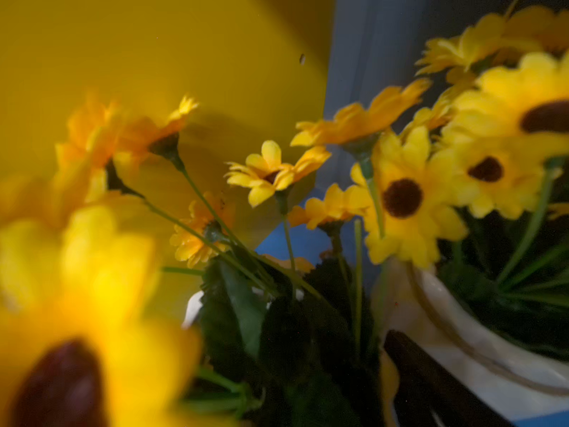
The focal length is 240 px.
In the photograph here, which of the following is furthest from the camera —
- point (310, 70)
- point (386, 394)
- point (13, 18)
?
point (310, 70)

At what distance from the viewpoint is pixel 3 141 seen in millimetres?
66

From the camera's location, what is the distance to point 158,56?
8.6 cm

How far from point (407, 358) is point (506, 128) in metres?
0.092

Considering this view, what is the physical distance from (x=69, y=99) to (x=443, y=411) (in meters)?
0.145

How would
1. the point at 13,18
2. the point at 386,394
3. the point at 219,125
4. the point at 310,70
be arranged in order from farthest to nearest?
1. the point at 310,70
2. the point at 219,125
3. the point at 386,394
4. the point at 13,18

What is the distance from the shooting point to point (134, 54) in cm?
8.1

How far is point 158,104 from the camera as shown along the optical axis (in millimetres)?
94

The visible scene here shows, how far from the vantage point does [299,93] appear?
0.156m

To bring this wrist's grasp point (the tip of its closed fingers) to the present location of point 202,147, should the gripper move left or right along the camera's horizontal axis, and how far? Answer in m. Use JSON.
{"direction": "left", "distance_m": 0.037}

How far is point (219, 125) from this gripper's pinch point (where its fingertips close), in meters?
0.100

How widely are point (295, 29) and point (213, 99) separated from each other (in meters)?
0.062

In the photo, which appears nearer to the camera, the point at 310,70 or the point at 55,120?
the point at 55,120

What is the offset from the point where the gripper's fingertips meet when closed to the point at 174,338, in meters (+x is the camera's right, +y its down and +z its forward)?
(-0.021, -0.022, -0.041)

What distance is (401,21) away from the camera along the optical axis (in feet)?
0.863

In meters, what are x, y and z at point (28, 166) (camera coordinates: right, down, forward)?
(-0.083, -0.014, 0.072)

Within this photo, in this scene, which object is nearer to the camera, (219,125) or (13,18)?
(13,18)

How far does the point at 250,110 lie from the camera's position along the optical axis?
0.132 meters

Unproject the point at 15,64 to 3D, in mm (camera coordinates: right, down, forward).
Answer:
(-76, -39, 62)

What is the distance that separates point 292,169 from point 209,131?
4.6 centimetres

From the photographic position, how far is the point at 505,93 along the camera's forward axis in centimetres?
10.1

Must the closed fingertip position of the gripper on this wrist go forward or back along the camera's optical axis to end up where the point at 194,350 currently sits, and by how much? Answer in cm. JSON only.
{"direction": "back", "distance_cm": 3.9}

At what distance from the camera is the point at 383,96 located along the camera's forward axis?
0.280 ft

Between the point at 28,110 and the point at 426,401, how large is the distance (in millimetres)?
151

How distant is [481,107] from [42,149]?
16.4cm

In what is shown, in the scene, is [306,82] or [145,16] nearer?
[145,16]

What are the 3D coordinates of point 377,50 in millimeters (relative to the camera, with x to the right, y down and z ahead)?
(110, -183, 292)
